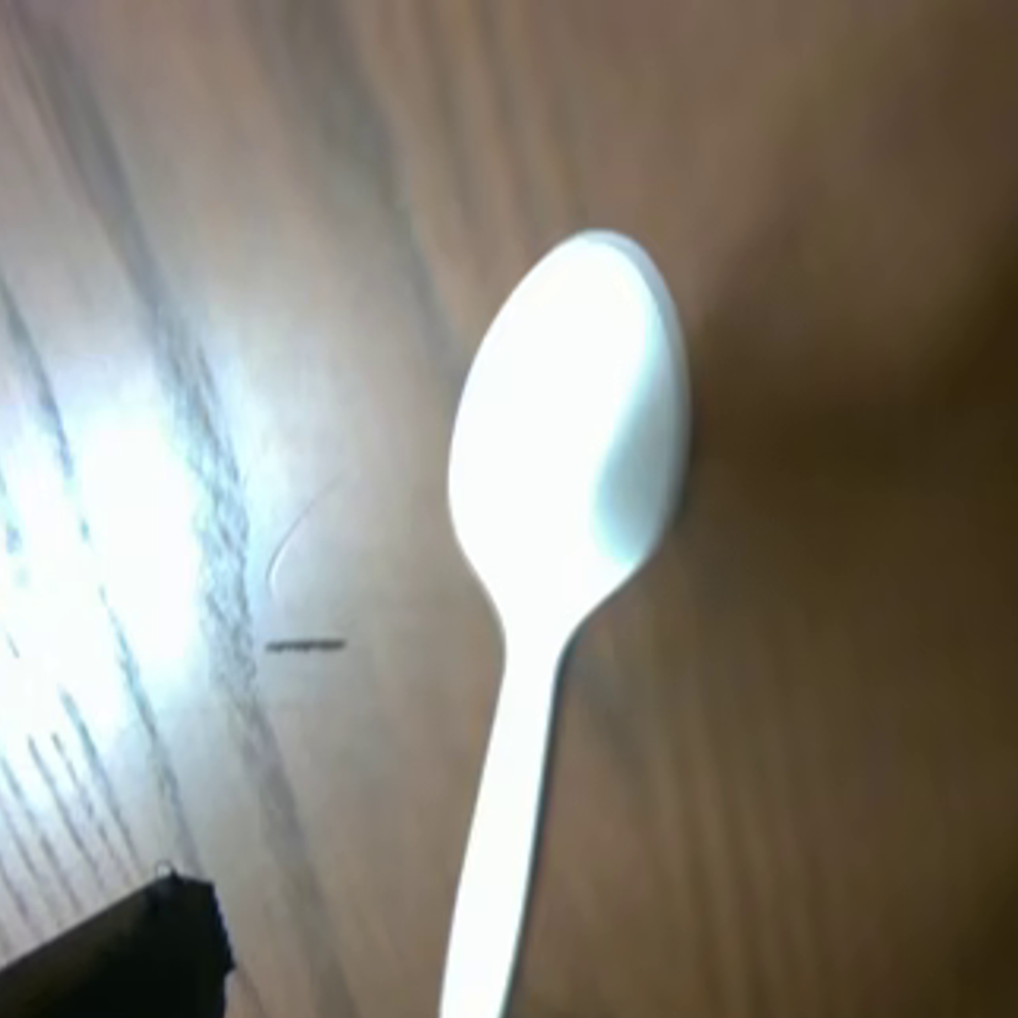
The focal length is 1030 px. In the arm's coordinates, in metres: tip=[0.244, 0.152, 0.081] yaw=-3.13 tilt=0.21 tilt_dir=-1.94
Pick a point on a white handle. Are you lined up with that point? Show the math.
White handle: pixel (491, 905)
Spot straight below the gripper: (577, 627)
Gap right in the image: about -0.017 m
Gap up in the image: about -0.057 m
Image right, in the arm's axes = (cos(yaw), sin(yaw)) = (cos(-3.13), sin(-3.13)) = (-1.000, -0.012)
Image up, in the arm's axes = (-sin(yaw), cos(yaw)) = (0.012, -1.000)
Move = gap right * image right + gap up * image up = -0.017 * (-1.000, -0.012) + (-0.057) * (0.012, -1.000) = (0.016, 0.057) m
New position = tip + move = (0.244, 0.152) + (0.016, 0.057) = (0.260, 0.209) m
Length of the move = sqrt(0.016^2 + 0.057^2) = 0.059 m
Lined up (within 0.02 m)? 0.059 >= 0.02, so no
